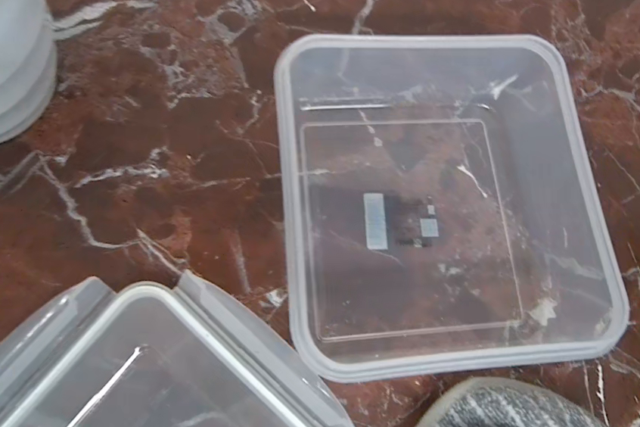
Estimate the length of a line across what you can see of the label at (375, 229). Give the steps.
Actual span ~ 3.5 cm
Opposite edges: (372, 193), (377, 250)
Span in pixels = sqrt((377 - 372)**2 + (250 - 193)**2) = 57 px
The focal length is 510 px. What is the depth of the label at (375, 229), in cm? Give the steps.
Depth = focal length * actual span / span in pixels = 510 * 3.5 / 57 = 31.3 cm
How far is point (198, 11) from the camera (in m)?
0.365
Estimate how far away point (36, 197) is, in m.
0.307
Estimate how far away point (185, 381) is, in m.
0.285
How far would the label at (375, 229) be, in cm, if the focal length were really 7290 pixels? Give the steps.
Depth = focal length * actual span / span in pixels = 7290 * 3.5 / 57 = 447.6 cm
